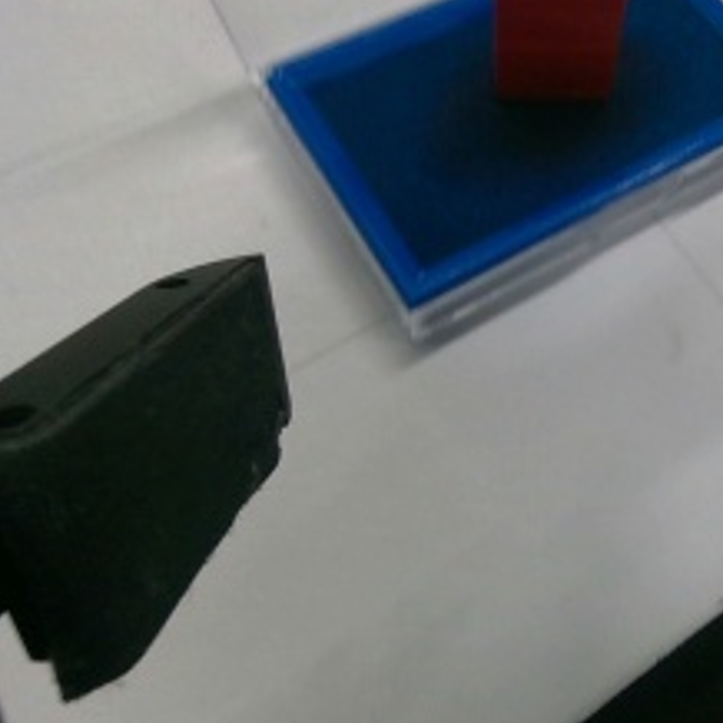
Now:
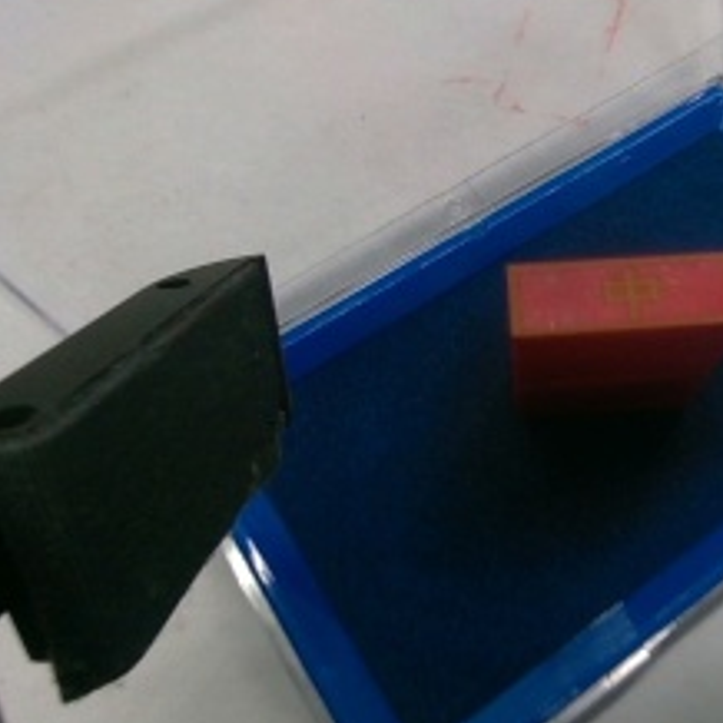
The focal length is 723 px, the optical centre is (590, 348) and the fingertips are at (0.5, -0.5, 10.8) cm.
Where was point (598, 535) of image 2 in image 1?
[544, 165]
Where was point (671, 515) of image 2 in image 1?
[593, 158]
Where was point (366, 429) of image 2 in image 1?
[396, 100]
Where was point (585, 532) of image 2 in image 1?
[536, 162]
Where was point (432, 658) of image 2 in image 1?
[434, 221]
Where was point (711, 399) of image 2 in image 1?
[623, 96]
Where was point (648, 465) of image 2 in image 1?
[579, 130]
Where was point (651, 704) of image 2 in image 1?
[579, 289]
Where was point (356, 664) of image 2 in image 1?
[385, 220]
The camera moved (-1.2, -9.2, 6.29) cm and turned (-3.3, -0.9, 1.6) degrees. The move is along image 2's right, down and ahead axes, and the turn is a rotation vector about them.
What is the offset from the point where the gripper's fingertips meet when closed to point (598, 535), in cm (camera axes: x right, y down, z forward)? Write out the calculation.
Match in image 1: (544, 165)
Lens distortion: small
With the camera's turn undone = (544, 165) rotated by (3.3, 0.9, -1.6) degrees = (549, 121)
Parallax in y = 121 − 535 = -414 px
Pixels from centre = 121 − 348 = -227 px
Depth = (focal length × move down − pixels from centre × move ahead) ÷ parallax = (723 × (-9.2) − (-227) × 6.29) ÷ (-414) = (-6651.6 − (-1427.83)) ÷ (-414) = -5223.77 ÷ (-414) = 12.6 cm
Right of the camera = (x − centre x) × depth ÷ focal length = (598 − 590) × 12.6 ÷ 723 = 0.1 cm
Down from the camera = (y − centre y) × depth ÷ focal length = (535 − 348) × 12.6 ÷ 723 = 3.3 cm
From the fingertips = (right, down, depth) − fingertips = (0.1, 3.3, 12.6) − (0.5, -0.5, 10.8) = (-0.4, 3.8, 1.8) cm
Between the fingers? no
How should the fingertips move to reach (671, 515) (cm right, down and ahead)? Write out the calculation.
Match in image 1: (593, 158)
Lens distortion: small
With the camera's turn undone = (593, 158) rotated by (3.3, 0.9, -1.6) degrees = (599, 113)
Parallax in y = 113 − 515 = -402 px
Pixels from centre = 113 − 348 = -235 px
Depth = (focal length × move down − pixels from centre × move ahead) ÷ parallax = (723 × (-9.2) − (-235) × 6.29) ÷ (-402) = (-6651.6 − (-1478.15)) ÷ (-402) = -5173.45 ÷ (-402) = 12.9 cm
Right of the camera = (x − centre x) × depth ÷ focal length = (671 − 590) × 12.9 ÷ 723 = 1.4 cm
Down from the camera = (y − centre y) × depth ÷ focal length = (515 − 348) × 12.9 ÷ 723 = 3.0 cm
From the fingertips = (right, down, depth) − fingertips = (1.4, 3.0, 12.9) − (0.5, -0.5, 10.8) = (0.9, 3.5, 2.1) cm
Between the fingers? no
